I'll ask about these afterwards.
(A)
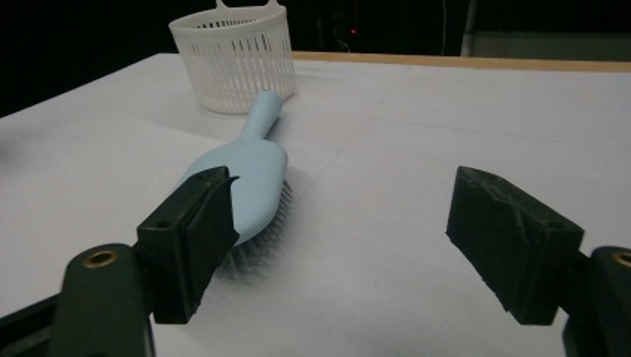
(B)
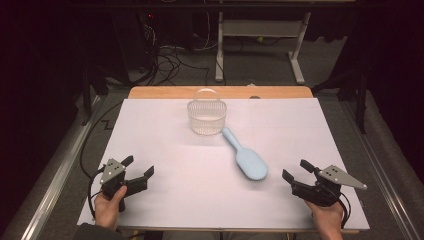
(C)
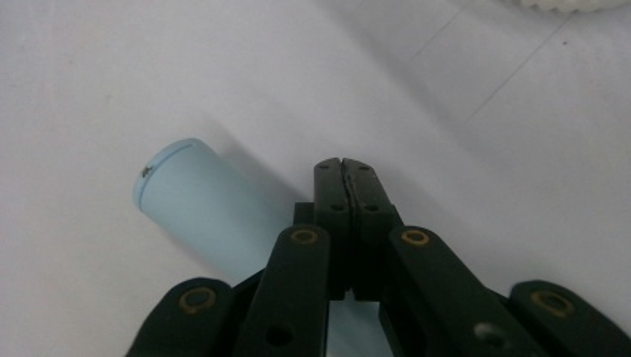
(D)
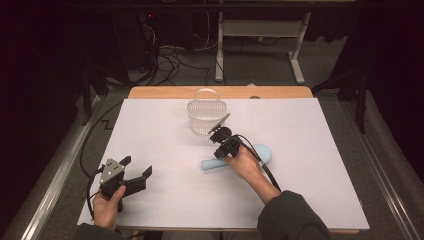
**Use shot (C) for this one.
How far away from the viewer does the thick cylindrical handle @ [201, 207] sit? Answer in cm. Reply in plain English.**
Maybe 11.4 cm.

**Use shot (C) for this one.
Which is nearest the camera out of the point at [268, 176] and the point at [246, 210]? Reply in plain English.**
It looks like the point at [246, 210] is nearer.

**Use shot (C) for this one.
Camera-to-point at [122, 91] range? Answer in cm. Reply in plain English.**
It's 13.0 cm away.

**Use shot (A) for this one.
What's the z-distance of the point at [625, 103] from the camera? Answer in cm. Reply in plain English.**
About 27.9 cm.

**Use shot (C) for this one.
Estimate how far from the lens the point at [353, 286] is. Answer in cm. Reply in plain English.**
The depth is 8.3 cm.

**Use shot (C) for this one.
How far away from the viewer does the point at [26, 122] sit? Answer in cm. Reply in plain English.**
13.3 cm from the camera.

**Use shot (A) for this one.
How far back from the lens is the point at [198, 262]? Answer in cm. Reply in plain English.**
It's about 7.5 cm away.

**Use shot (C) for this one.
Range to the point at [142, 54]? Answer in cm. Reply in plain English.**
About 13.1 cm.

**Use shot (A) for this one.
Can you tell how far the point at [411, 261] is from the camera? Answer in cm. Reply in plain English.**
I'd say 18.3 cm.

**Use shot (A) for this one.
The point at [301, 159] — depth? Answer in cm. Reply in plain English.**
About 27.8 cm from the camera.

